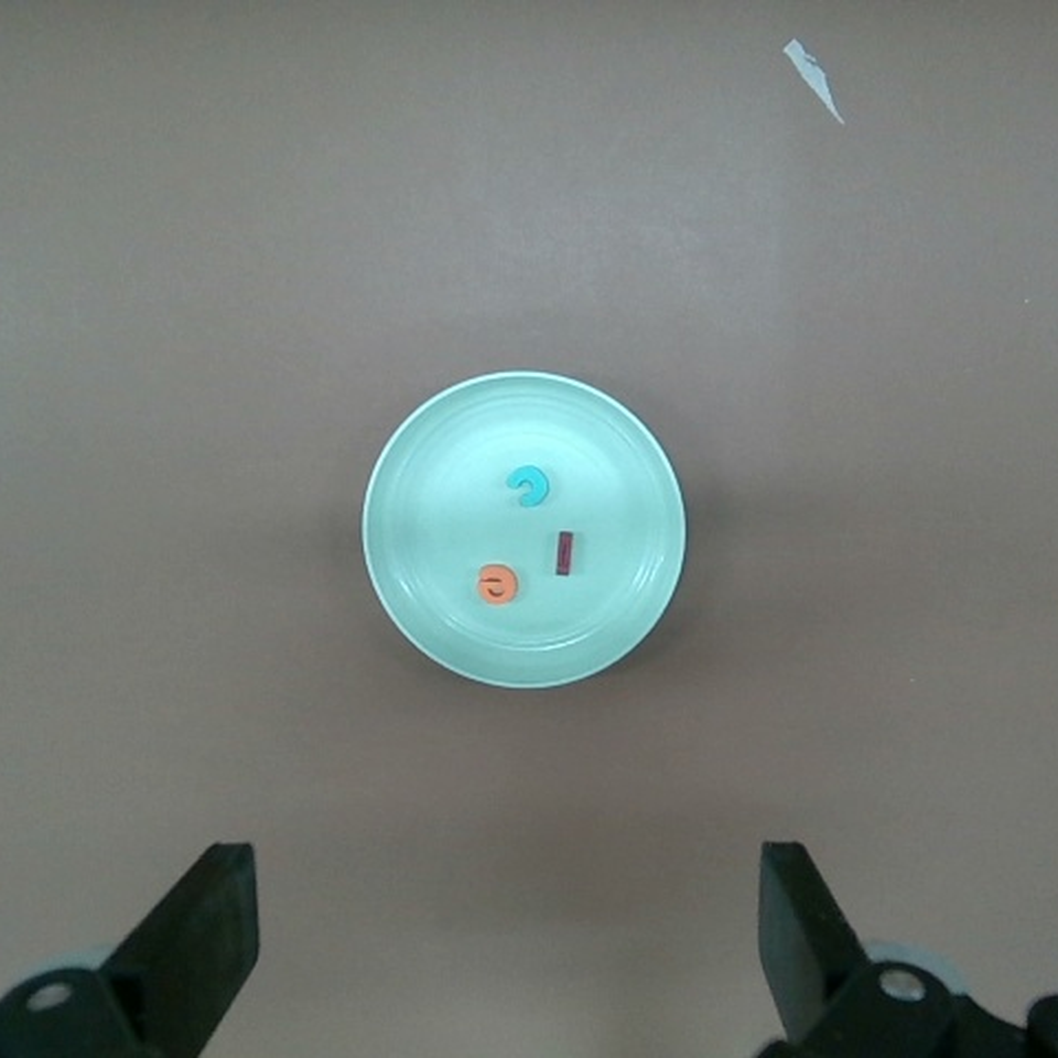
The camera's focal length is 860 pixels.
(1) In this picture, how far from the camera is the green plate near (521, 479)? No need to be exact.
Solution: 54 cm
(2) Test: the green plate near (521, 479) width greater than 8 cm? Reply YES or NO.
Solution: YES
